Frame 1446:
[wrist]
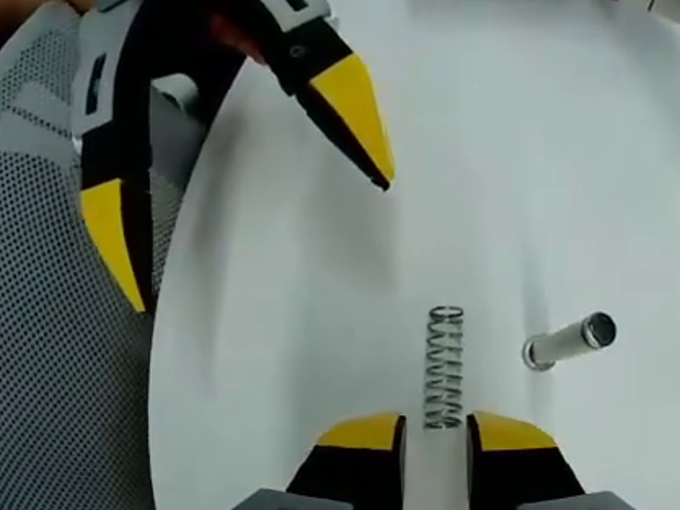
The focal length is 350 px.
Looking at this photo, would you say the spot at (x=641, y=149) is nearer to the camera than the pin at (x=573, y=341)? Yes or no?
No.
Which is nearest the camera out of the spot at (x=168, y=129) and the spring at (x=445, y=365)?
spring at (x=445, y=365)
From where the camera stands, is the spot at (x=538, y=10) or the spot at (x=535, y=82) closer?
spot at (x=535, y=82)
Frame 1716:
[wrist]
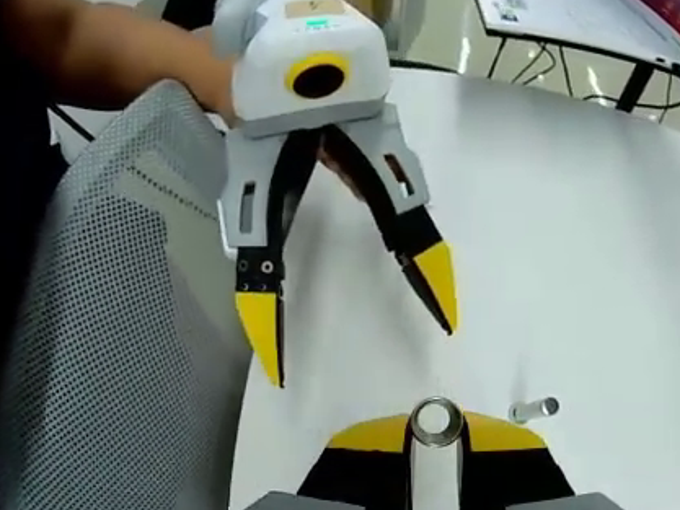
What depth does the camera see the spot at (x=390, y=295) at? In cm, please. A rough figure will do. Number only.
27
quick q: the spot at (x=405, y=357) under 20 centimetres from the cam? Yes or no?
No.
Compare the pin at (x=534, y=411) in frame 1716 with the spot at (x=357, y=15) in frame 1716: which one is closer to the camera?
spot at (x=357, y=15) in frame 1716
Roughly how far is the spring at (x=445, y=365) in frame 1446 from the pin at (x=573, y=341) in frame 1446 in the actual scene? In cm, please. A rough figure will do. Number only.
6
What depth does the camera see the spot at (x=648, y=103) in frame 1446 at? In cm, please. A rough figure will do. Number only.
17
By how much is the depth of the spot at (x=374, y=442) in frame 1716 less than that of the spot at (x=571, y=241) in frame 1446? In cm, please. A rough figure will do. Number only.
5
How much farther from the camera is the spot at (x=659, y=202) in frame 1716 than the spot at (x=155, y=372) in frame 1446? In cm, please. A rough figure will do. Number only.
11
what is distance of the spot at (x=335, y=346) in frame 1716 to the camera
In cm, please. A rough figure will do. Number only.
25
